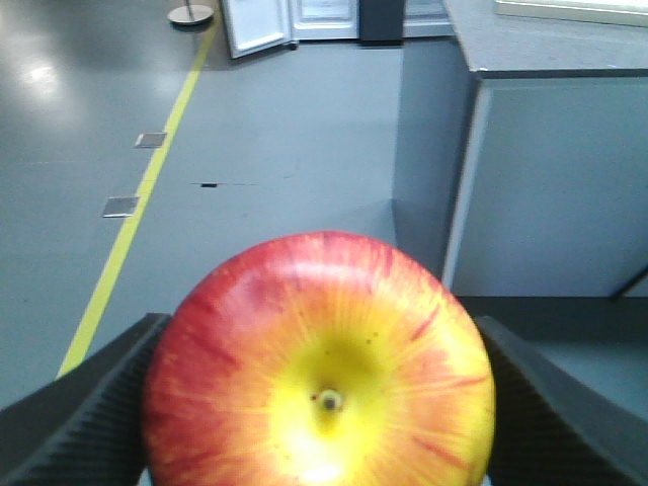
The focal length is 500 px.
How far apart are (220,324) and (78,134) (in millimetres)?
2504

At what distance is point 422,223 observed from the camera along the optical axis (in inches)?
47.78

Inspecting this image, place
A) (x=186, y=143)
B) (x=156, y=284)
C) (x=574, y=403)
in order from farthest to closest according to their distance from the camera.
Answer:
(x=186, y=143) > (x=156, y=284) > (x=574, y=403)

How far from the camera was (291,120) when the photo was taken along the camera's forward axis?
229.8cm

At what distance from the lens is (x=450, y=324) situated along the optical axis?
99 mm

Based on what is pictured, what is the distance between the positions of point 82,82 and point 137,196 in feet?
3.581

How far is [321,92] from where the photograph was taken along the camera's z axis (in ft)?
8.095

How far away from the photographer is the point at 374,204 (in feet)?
6.154

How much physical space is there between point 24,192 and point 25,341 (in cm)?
76.0

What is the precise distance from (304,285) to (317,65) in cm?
271.2

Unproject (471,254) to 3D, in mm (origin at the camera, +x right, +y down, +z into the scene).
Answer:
(395, 69, 1326)

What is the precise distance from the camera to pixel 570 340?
4.754 ft

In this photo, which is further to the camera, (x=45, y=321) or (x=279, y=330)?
(x=45, y=321)

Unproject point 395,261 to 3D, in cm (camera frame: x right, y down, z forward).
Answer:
(1.5, 0.7, 10.4)

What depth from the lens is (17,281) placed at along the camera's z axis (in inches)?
66.24

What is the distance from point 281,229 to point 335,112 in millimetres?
792

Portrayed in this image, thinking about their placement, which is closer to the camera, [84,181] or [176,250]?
[176,250]

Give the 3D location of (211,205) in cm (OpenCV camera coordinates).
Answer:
(-42.3, -9.0, 190.6)

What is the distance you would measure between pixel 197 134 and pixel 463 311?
7.443ft

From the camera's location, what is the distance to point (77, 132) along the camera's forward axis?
91.14 inches

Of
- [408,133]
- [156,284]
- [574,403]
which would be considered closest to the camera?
[574,403]

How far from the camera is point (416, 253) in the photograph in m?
1.326

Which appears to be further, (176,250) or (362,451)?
(176,250)
